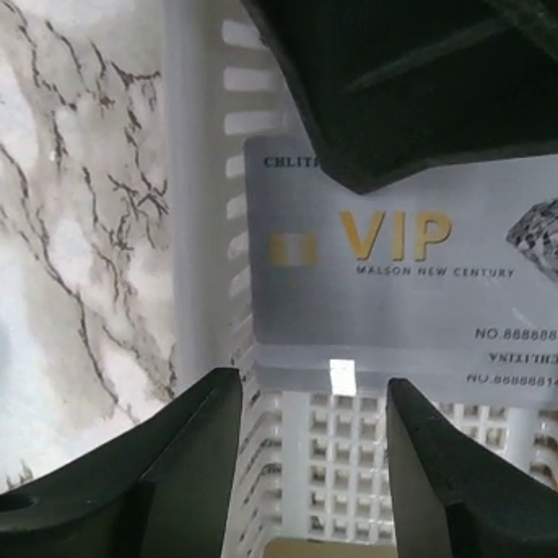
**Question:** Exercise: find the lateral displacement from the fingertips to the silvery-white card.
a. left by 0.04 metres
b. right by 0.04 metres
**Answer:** b

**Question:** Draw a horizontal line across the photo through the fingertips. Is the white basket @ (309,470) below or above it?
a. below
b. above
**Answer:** a

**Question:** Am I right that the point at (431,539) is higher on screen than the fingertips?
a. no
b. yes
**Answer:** a

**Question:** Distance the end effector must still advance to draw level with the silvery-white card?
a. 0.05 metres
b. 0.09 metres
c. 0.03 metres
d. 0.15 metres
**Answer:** c

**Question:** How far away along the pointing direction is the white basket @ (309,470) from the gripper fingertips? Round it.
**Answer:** 0.01 metres

